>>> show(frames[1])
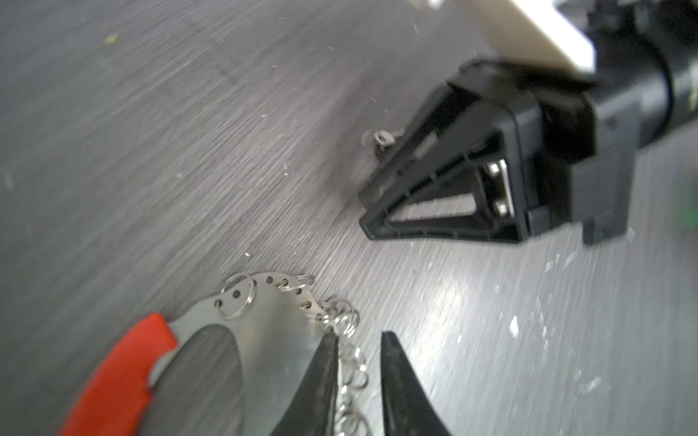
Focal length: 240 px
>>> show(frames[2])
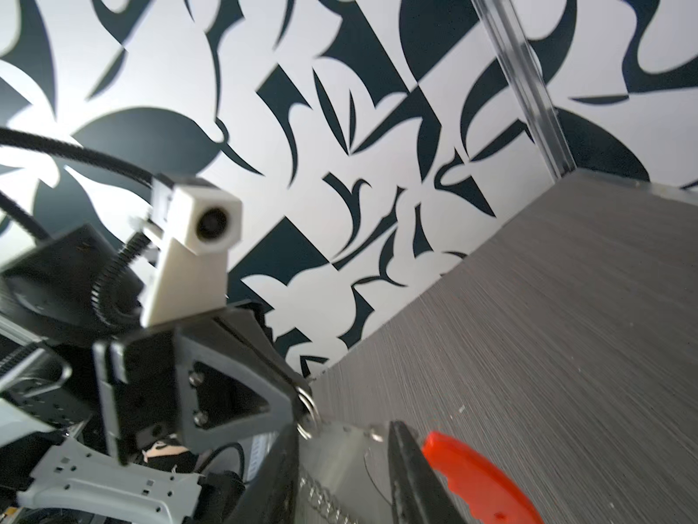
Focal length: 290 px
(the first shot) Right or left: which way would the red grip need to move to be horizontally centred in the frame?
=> right
